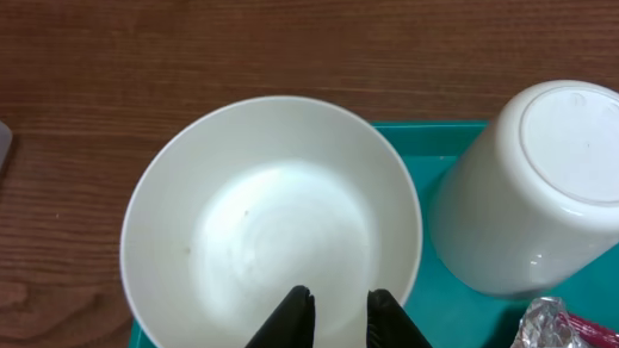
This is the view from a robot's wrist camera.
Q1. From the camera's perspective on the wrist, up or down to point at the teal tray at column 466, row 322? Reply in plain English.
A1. Nudge it down.

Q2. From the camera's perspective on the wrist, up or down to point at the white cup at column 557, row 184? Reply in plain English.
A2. Nudge it up.

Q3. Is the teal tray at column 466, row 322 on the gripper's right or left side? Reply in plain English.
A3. The answer is right.

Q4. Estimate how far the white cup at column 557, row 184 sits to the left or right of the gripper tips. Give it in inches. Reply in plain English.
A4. Around 2.7 inches right.

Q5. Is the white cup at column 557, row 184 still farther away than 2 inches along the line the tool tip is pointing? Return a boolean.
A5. false

